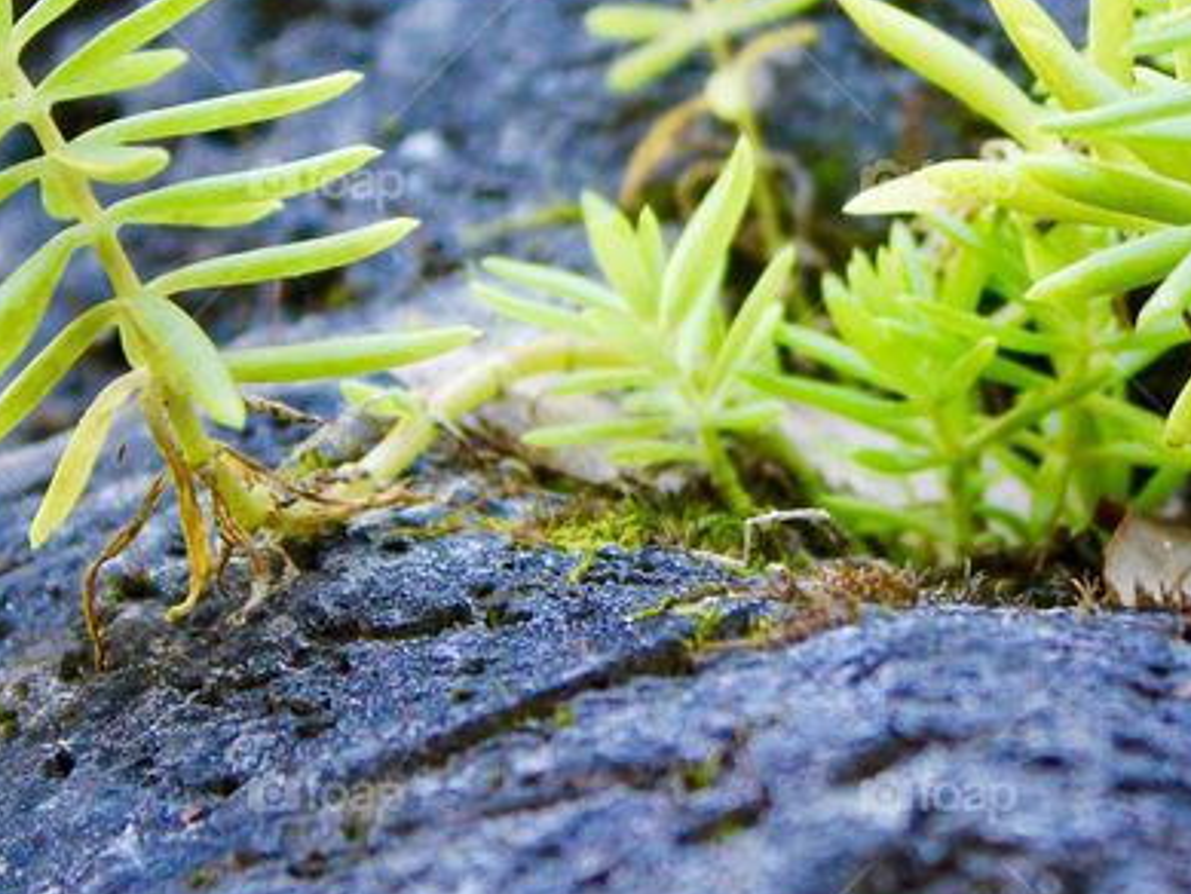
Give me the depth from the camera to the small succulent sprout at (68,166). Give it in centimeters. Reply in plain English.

From the lens, the small succulent sprout at (68,166) is about 26.3cm away.

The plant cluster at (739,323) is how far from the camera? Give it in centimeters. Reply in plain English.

The estimated depth of the plant cluster at (739,323) from the camera is 28.3cm.

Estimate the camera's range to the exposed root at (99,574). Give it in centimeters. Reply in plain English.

The exposed root at (99,574) appears at a camera distance of 28.2cm.

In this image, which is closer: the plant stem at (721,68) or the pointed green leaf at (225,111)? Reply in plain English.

Looking at the plant stem at (721,68) and the pointed green leaf at (225,111), the camera sits closer to the pointed green leaf.

